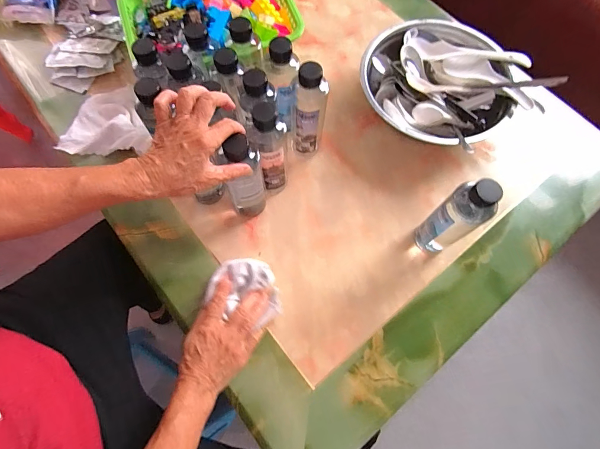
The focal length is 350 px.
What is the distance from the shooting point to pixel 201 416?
0.401m

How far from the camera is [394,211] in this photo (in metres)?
0.568

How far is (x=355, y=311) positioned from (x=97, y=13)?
0.771 metres

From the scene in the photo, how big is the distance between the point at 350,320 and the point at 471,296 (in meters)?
0.187

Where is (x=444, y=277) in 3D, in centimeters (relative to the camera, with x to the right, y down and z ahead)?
(22.3, 8.2, 53.3)

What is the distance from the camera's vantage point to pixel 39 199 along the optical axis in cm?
30.9

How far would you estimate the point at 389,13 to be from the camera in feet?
2.390

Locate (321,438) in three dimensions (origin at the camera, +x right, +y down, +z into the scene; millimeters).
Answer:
(28, 281, 455)

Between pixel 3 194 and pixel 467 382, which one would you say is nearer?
pixel 3 194

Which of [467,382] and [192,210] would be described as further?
[467,382]

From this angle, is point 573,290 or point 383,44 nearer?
point 383,44

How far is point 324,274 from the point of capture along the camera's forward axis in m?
0.535

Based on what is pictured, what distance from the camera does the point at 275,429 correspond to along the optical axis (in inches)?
18.10

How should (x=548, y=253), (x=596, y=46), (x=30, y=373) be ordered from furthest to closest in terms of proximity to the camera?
(x=596, y=46)
(x=548, y=253)
(x=30, y=373)

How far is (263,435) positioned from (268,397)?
46 mm

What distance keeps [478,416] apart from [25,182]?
114.8 centimetres

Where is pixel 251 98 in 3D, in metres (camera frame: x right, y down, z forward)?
(-0.063, -0.164, 0.450)

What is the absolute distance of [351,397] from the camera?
1.553 feet

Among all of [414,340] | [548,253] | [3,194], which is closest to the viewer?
[3,194]

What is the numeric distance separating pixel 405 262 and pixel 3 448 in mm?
486

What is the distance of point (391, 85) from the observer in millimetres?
598

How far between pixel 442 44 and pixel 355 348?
0.566 m

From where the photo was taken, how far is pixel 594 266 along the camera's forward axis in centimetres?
129.7
